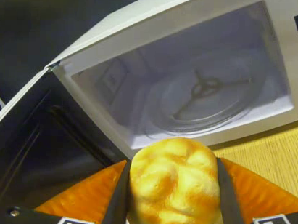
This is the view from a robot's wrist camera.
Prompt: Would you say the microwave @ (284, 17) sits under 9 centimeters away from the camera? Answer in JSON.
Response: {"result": false}

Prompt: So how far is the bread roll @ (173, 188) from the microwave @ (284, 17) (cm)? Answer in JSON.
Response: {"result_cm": 21.0}

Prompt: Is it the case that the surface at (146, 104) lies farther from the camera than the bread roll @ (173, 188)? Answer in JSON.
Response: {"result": true}

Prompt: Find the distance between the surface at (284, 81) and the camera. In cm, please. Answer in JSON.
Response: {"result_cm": 29.9}

